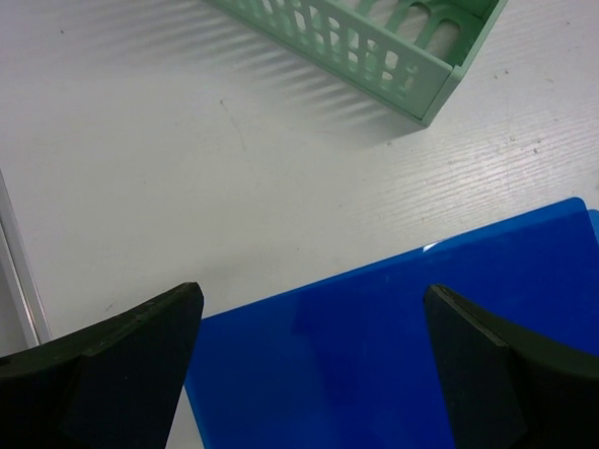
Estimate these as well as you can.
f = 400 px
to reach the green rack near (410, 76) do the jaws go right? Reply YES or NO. YES
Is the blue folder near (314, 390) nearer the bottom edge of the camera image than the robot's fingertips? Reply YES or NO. YES
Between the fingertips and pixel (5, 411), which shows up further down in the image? pixel (5, 411)
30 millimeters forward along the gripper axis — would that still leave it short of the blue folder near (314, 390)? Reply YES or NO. NO
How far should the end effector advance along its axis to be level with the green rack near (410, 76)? 5.1 inches
